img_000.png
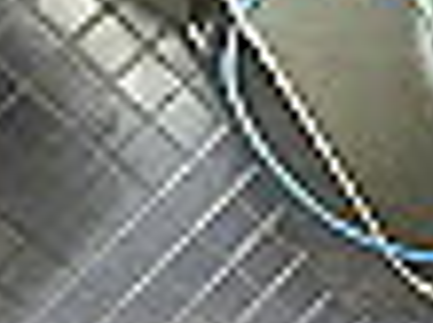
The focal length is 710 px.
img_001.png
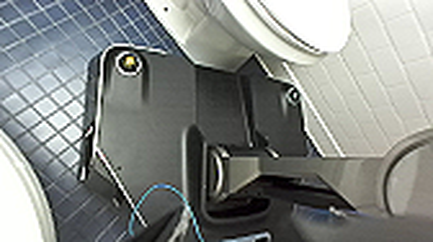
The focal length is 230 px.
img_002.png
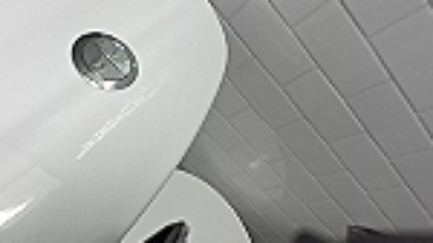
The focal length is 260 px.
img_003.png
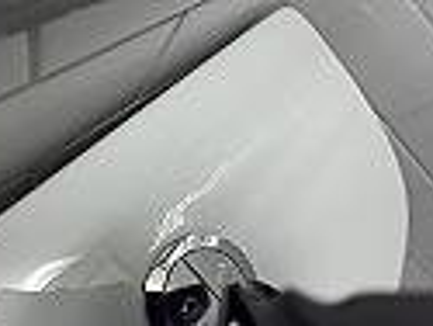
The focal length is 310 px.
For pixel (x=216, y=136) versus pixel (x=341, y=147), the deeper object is pixel (x=341, y=147).
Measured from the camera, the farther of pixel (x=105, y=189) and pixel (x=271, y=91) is pixel (x=271, y=91).
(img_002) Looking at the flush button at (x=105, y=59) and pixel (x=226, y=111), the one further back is pixel (x=226, y=111).
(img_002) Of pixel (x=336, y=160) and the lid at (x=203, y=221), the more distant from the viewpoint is the lid at (x=203, y=221).
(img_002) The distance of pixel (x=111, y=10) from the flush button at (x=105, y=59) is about 0.06 m.
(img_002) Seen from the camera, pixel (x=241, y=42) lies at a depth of 0.47 m.
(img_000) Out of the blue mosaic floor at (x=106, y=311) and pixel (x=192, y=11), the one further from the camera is the blue mosaic floor at (x=106, y=311).
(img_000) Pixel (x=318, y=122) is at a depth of 0.41 m.
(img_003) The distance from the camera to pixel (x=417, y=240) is 0.39 m.
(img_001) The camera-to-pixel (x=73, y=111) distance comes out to 0.71 m.
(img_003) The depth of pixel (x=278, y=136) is 0.21 m.
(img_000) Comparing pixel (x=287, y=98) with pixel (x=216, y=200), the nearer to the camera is pixel (x=287, y=98).
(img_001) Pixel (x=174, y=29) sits 0.89 m from the camera.
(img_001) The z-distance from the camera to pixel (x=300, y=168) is 0.34 m.
